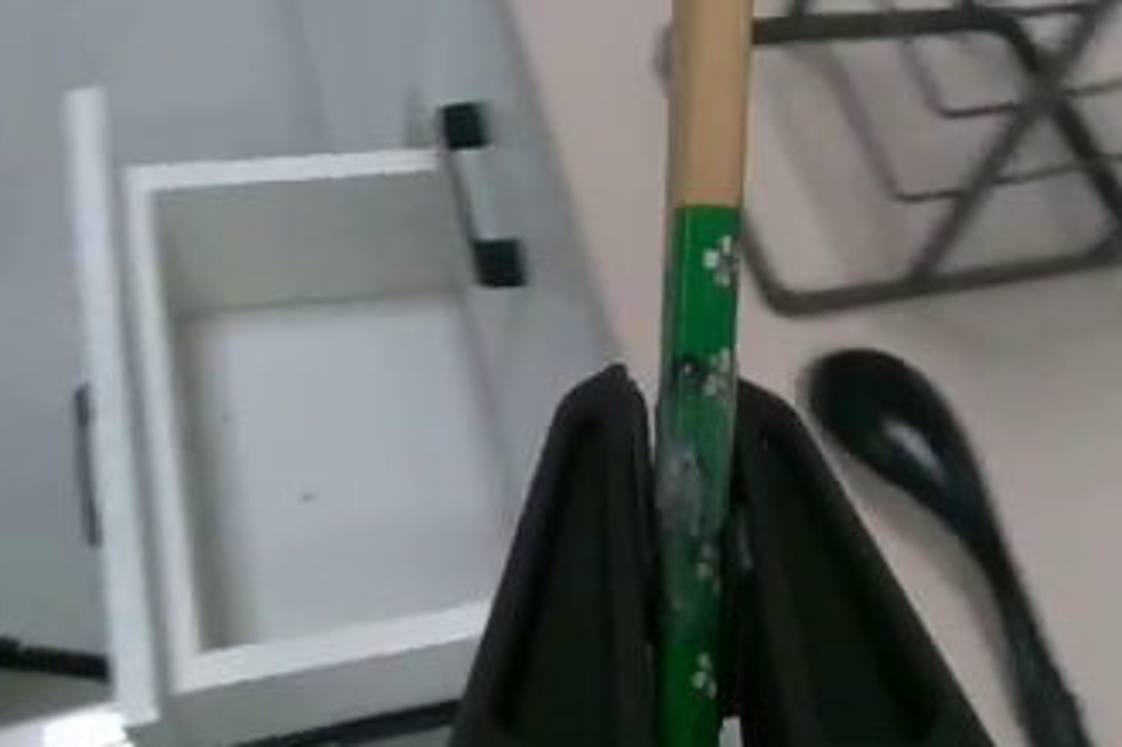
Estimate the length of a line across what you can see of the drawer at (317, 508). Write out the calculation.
Real size ≈ 33.9 cm
Opposite edges: (308, 159), (324, 725)
Size in the image = √((324 − 308)² + (725 − 159)²) = 566 px
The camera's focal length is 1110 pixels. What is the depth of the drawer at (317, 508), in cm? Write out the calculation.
Distance from the camera = focal length × real size / size in the image = 1110 × 33.9 / 566 = 66.5 cm
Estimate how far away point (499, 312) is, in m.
0.551
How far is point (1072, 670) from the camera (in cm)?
31.8
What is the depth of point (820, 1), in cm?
43.0
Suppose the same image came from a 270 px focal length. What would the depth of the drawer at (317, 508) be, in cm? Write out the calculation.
Distance from the camera = focal length × real size / size in the image = 270 × 33.9 / 566 = 16.2 cm
